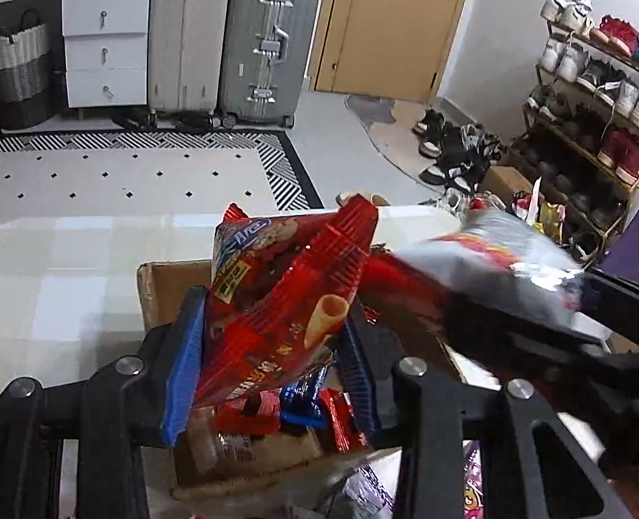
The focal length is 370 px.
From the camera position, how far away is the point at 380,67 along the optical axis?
2167 mm

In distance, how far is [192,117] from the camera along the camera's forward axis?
1.438m

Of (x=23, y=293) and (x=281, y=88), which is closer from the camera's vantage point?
(x=23, y=293)

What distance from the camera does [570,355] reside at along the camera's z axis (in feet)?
0.311

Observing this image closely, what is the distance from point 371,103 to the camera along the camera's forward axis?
2.165m

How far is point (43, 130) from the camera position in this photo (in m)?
1.182

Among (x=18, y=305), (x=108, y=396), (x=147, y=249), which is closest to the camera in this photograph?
(x=108, y=396)

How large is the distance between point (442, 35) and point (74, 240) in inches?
101.83

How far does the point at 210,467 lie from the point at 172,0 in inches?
56.36

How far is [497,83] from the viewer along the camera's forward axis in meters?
1.987

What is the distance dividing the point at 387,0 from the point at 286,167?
4.547 ft

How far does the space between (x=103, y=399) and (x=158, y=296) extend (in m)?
0.212

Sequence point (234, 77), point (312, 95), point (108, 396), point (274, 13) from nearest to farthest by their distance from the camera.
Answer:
point (108, 396)
point (274, 13)
point (234, 77)
point (312, 95)

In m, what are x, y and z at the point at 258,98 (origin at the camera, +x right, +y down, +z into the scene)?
(-0.254, -0.686, 1.466)

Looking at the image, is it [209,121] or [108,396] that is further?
[209,121]

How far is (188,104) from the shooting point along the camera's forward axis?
138.8 cm

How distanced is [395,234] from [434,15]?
2238 millimetres

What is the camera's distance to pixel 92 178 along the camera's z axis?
1.071m

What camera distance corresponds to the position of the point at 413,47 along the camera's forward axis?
2130 mm

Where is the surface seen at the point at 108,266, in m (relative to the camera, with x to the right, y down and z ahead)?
(-0.231, 0.014, 0.363)

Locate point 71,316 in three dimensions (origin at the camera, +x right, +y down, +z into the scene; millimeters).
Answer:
(-244, 66, 309)

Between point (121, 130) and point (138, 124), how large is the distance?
8.3 cm

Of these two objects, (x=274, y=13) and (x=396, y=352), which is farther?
(x=274, y=13)
